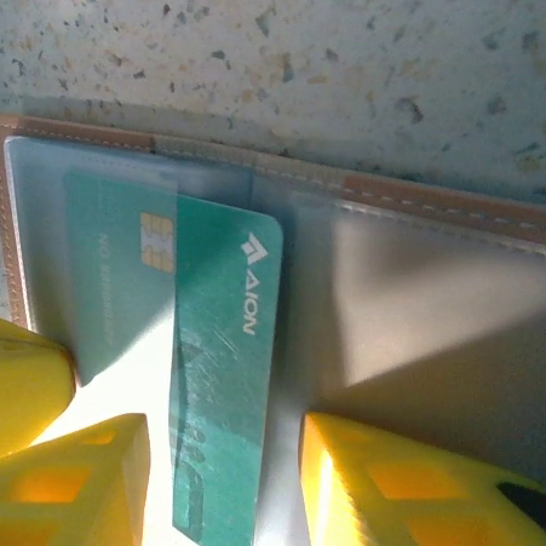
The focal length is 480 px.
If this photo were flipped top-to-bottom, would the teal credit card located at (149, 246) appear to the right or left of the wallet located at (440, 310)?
left

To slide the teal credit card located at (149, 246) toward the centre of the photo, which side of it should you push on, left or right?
left

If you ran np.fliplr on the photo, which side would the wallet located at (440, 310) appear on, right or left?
left

